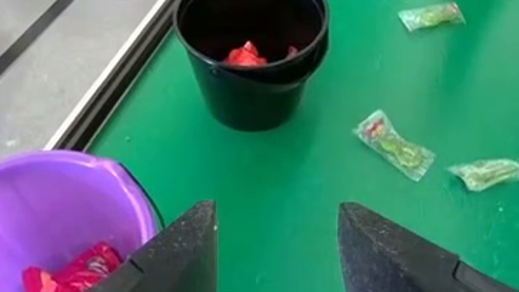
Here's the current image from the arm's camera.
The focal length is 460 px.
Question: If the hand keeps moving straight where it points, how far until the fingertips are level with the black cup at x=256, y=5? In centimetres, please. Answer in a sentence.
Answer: The gripper's remaining advance to be level with the black cup is 42.8 centimetres.

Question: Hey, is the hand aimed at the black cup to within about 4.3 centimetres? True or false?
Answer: true

